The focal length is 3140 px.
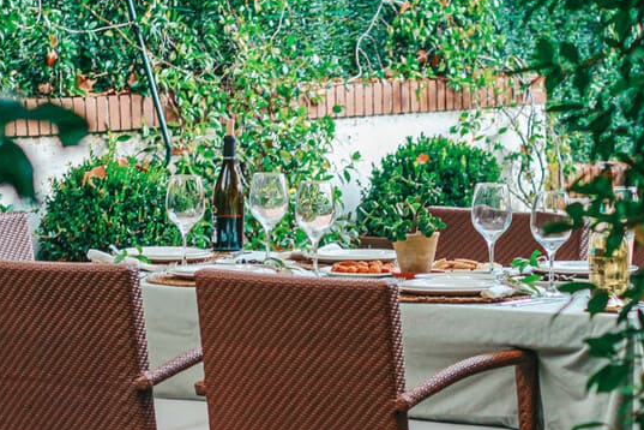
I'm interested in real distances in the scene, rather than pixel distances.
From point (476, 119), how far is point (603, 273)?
11.4 m

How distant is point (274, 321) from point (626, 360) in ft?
10.8

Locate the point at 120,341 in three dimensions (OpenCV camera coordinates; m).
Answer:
(-0.47, 0.29, 7.25)

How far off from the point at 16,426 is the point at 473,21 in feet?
39.3

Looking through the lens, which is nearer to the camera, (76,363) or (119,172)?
(76,363)

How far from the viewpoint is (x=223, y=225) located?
31.1ft

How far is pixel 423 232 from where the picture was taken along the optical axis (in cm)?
856

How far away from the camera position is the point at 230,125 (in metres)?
15.2

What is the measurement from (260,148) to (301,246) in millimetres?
2826

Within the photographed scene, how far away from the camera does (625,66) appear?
12.7 feet

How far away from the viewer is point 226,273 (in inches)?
270

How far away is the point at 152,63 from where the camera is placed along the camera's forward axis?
579 inches

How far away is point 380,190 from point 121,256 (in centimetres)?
753

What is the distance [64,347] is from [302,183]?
1068mm

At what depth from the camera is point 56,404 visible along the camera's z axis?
746 cm

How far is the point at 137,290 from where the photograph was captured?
7140mm

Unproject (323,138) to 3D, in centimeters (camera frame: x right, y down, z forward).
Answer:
(1, -40, 1636)

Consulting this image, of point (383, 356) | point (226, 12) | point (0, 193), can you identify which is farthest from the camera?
point (226, 12)

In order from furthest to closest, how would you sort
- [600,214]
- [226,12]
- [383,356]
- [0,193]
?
[226,12] → [0,193] → [383,356] → [600,214]

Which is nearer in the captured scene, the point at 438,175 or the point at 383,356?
the point at 383,356

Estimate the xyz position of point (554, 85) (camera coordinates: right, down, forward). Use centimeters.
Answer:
(30, -17, 409)

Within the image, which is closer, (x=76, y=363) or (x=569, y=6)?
(x=569, y=6)

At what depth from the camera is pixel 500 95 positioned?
63.6ft
